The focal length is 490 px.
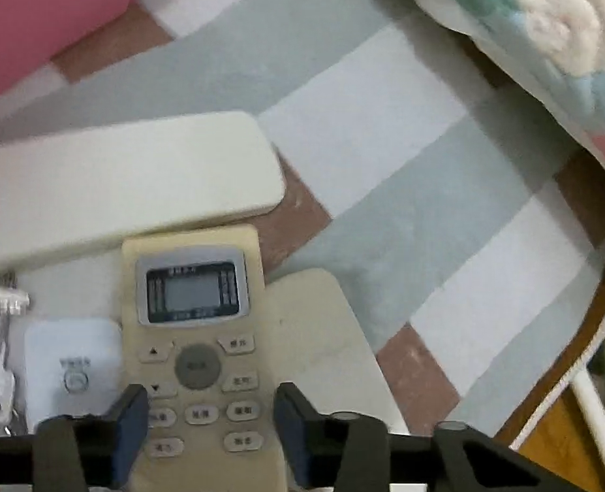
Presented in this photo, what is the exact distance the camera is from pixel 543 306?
27.7cm

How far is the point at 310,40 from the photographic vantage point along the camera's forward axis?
26.0cm

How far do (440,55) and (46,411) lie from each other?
10.90 inches

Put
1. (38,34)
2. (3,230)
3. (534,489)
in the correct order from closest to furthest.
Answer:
1. (534,489)
2. (3,230)
3. (38,34)

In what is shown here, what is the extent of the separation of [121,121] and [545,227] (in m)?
0.252

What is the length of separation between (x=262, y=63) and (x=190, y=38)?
0.042 meters

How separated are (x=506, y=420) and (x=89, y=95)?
0.952 ft

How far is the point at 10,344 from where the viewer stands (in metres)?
0.156

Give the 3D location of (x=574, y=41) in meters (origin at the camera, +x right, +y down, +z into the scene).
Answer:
(0.123, -0.090, 0.176)

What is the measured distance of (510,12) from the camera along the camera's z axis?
0.189m

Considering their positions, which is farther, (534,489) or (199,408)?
(199,408)

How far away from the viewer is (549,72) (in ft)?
0.638

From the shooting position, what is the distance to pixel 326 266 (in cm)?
23.6

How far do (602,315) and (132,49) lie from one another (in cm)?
32.2

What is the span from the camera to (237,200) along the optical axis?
0.204 metres

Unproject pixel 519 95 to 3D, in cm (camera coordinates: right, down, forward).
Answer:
(14.2, -9.7, 27.9)

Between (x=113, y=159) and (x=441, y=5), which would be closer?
(x=113, y=159)

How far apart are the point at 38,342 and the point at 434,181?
0.218m

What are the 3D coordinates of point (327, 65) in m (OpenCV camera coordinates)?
(0.017, -0.102, 0.263)

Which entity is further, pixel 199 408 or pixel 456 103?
pixel 456 103

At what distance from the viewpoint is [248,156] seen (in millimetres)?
214

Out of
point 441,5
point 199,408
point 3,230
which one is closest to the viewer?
point 199,408

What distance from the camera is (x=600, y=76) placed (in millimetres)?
175
